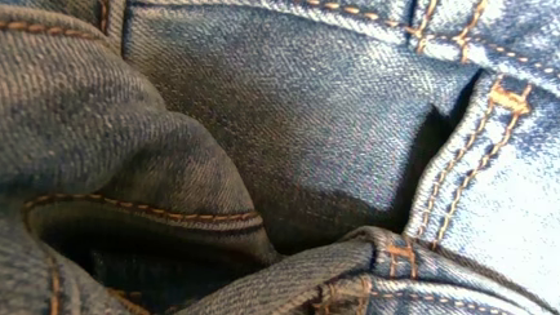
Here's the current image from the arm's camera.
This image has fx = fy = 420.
Input: Now find how far the spot at (395,123) is from the spot at (301,132). Measure in cm. Roughly is fine.
Output: Approximately 2 centimeters
Input: The spot at (521,163) closer than 7 centimeters to the lens?
Output: No
Input: Say the depth of the spot at (395,123). Measure in cm. Roughly is fine.
Output: Approximately 11 centimeters
Input: Depth of the spot at (506,217) from the viewer (cm)? Roughly is fine.
Output: Approximately 11 centimeters
